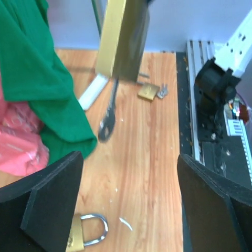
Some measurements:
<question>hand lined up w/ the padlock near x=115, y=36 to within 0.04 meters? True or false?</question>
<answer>False</answer>
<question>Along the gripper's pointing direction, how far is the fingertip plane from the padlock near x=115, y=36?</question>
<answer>0.4 inches</answer>
